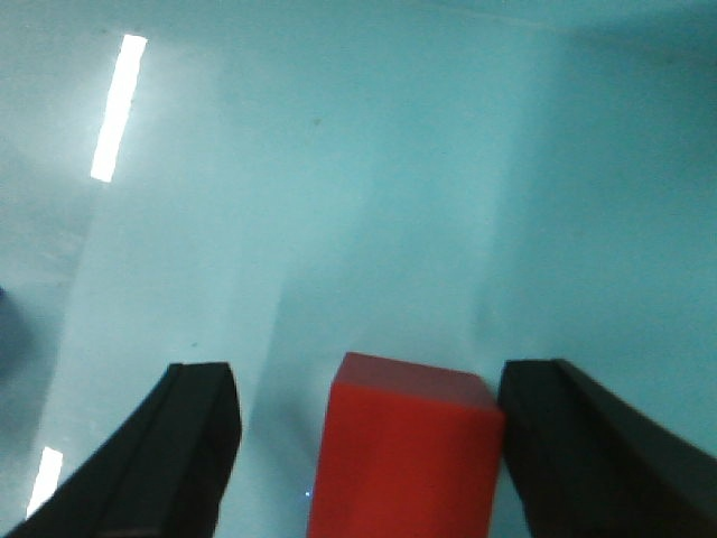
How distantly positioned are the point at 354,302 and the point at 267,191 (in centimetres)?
3.7

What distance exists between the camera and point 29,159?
14.8 centimetres

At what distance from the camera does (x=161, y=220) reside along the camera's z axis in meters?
0.147

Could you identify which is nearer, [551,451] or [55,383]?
[551,451]

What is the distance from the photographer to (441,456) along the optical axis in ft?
0.353

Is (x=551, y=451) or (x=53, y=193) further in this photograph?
(x=53, y=193)

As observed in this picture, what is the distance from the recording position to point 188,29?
0.147m

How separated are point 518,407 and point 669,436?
2.5 cm

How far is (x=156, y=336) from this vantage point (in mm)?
147

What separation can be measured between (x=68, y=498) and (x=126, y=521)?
0.033ft

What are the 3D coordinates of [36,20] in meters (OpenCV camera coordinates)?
(-0.085, -0.061, 0.148)

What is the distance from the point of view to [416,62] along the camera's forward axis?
0.478ft

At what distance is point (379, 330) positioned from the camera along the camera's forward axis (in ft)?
0.475

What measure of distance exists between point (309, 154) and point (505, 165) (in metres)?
0.051

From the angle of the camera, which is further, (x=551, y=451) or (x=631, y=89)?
(x=631, y=89)

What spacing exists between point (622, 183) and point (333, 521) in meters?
0.107

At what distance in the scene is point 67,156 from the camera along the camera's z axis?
14.8 centimetres

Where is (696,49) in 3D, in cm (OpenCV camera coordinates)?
(8.6, -5.1, 14.0)

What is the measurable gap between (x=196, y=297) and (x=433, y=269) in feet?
0.205

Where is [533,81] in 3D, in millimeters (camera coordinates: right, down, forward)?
(46, -44, 145)

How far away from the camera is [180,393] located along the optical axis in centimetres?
10.2
